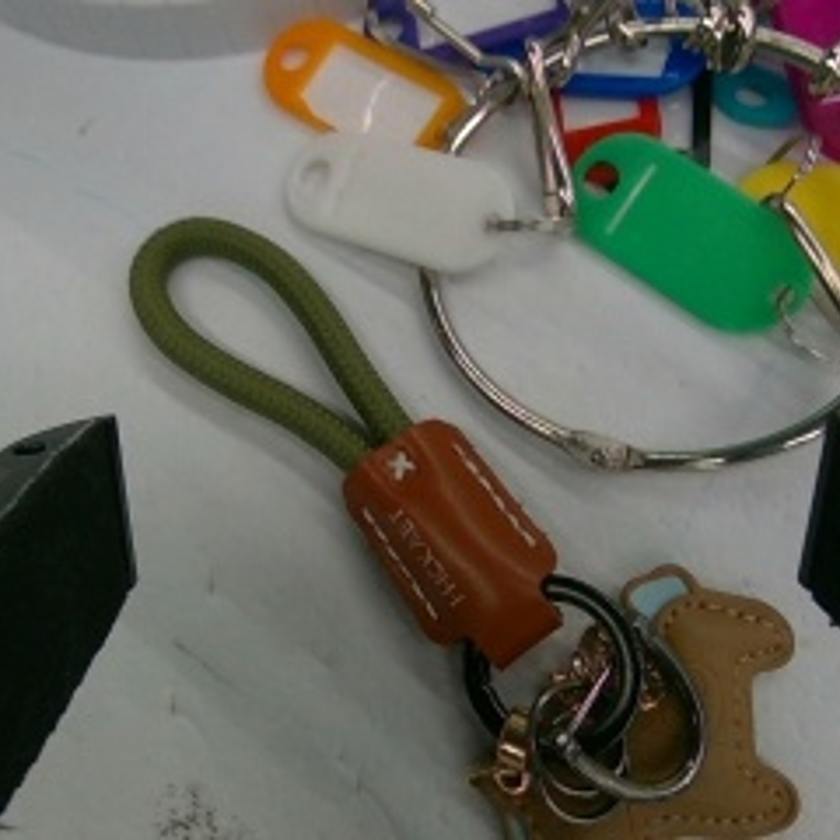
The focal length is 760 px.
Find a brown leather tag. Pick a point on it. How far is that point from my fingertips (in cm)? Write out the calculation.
Where the fingertips would meet: at (445, 463), depth ≈ 11.2 cm
Brown leather tag: at (463, 551), depth ≈ 12.0 cm
Ahead = object depth - fingertip depth = 12.0 - 11.2 = 0.8 cm
Right of the fingertips ≈ 0.3 cm
Down from the fingertips ≈ 1.4 cm
Distance = √(ahead² + right² + down²) = √(0.8² + 0.3² + 1.4²) = 1.6 cm
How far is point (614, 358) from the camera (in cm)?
14.1
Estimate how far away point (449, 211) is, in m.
0.144
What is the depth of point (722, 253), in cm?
13.6
